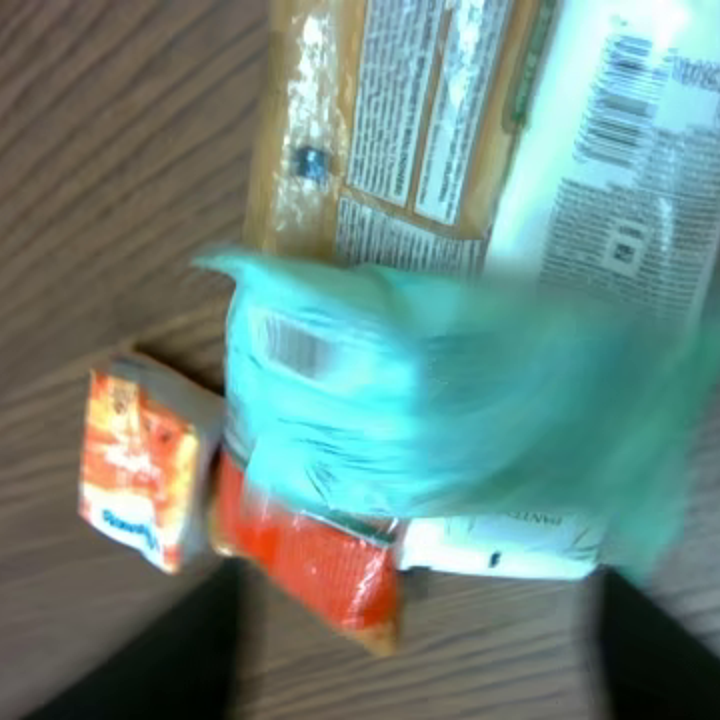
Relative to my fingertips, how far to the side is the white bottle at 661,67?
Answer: right 4.9 centimeters
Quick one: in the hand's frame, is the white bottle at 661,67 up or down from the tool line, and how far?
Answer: up 7.0 centimeters
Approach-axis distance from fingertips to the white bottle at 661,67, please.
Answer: 7.5 centimeters
